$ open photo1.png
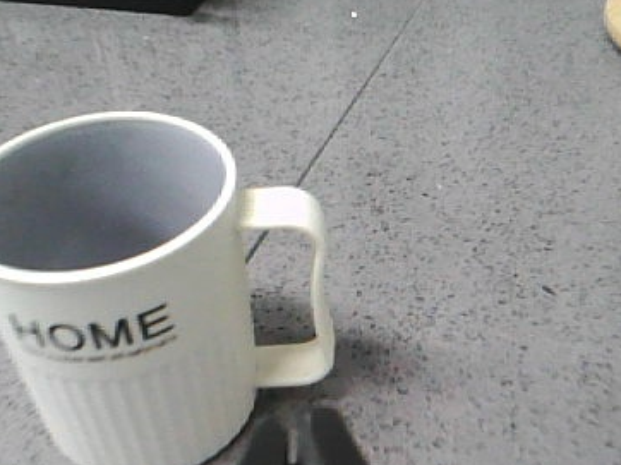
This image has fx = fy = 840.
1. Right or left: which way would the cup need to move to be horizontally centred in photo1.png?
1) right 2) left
1) right
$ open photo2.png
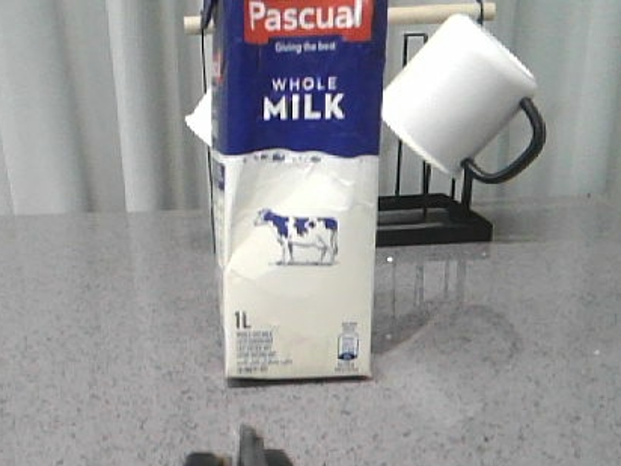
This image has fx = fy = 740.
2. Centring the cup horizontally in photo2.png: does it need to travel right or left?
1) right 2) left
2) left
